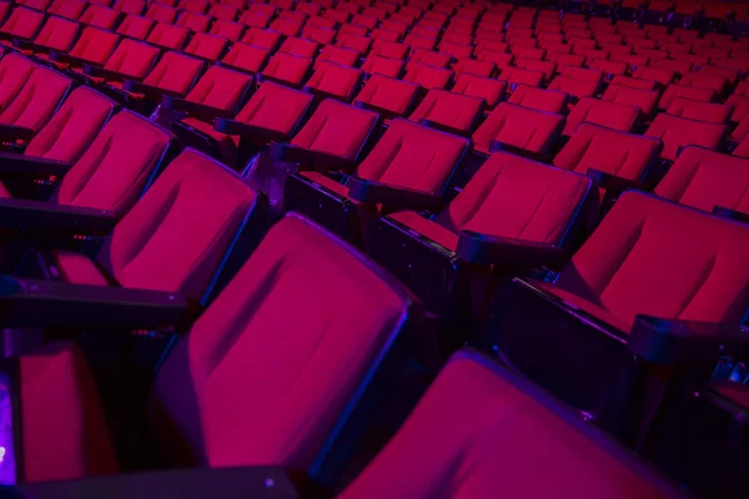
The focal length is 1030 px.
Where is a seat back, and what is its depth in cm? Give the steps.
Location: (297, 373)
Endpoints: (182, 460), (362, 258)
Span in the image = √((362 − 182)² + (460 − 258)²) = 271 px
Real span ≈ 57.8 cm
Distance = focal length × real span / span in the image = 1030 × 57.8 / 271 = 219.7 cm
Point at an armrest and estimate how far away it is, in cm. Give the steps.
Location: (508, 251)
Endpoints: (458, 246), (568, 258)
Span in the image = √((568 − 458)² + (258 − 246)²) = 111 px
Real span ≈ 32.9 cm
Distance = focal length × real span / span in the image = 1030 × 32.9 / 111 = 305.3 cm
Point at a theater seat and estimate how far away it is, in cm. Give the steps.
Location: (479, 212)
Endpoints: (392, 272), (587, 177)
Span in the image = √((587 − 392)² + (272 − 177)²) = 217 px
Real span ≈ 72.6 cm
Distance = focal length × real span / span in the image = 1030 × 72.6 / 217 = 344.6 cm
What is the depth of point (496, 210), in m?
3.592
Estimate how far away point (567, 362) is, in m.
2.742
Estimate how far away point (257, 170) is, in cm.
486.4
